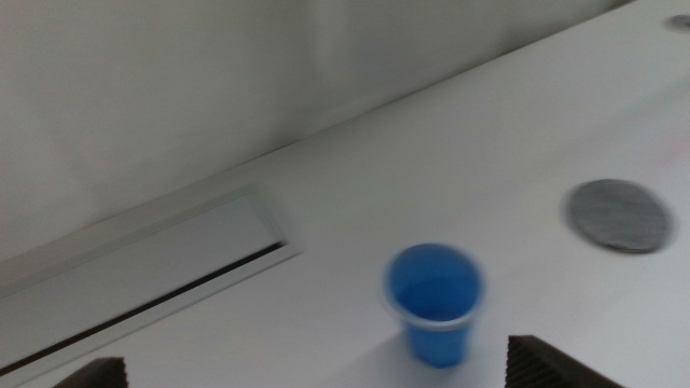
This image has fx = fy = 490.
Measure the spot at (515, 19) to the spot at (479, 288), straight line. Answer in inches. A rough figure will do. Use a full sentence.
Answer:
The spot at (515, 19) and the spot at (479, 288) are 18 in apart.
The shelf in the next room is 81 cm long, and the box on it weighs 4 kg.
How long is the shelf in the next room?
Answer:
81 cm
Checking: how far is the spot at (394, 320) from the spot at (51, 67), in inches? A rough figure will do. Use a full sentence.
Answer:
The actual distance between the spot at (394, 320) and the spot at (51, 67) is close to 14 in.
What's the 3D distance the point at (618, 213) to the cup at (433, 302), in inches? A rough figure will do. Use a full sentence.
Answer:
The Euclidean distance from the point at (618, 213) to the cup at (433, 302) measures 8 in.
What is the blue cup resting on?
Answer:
The blue cup is on a white surface.
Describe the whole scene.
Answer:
A small blue cup stands on a white surface, with a flat grey disc further back to its right. On the left, a rectangular panel with a dark slot is set into the surface. A plain pale wall or backdrop runs along the back, and dark gripper tips show at the bottom edge.
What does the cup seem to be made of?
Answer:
It looks like plastic.
